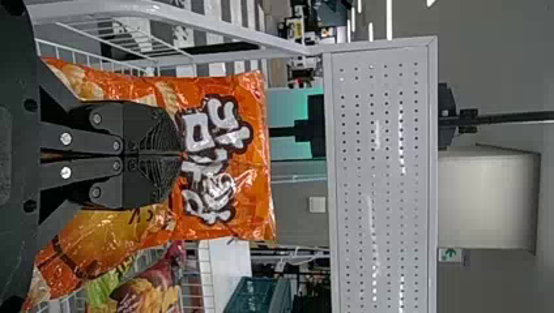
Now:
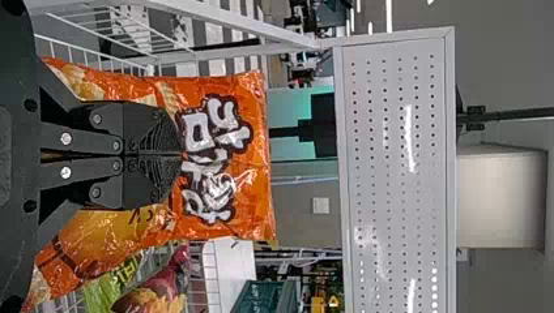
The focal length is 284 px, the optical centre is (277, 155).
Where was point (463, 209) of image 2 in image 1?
[457, 209]
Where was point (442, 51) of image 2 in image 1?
[425, 59]
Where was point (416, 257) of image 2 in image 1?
[399, 257]
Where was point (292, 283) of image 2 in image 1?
[286, 281]
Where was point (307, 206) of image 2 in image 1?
[304, 205]
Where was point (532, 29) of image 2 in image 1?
[528, 33]
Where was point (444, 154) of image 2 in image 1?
[427, 157]
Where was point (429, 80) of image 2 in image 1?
[413, 86]
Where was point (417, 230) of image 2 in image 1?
[400, 228]
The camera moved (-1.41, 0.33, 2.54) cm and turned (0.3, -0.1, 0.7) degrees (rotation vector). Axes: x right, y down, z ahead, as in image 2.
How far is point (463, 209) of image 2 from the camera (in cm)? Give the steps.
In image 1: (457, 209)
Lens distortion: small
With the camera's turn undone = (457, 209) rotated by (-0.3, 0.1, -0.7) degrees = (459, 208)
Disparity in x = 459 - 463 = -4 px, too small to triangulate
Estimated depth ≈ 200.3 cm
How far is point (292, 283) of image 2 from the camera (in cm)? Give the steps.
In image 1: (286, 281)
Lens distortion: small
With the camera's turn undone = (286, 281) rotated by (-0.3, 0.1, -0.7) degrees = (288, 283)
Disparity in x = 288 - 292 = -4 px, too small to triangulate
Estimated depth ≈ 136.1 cm
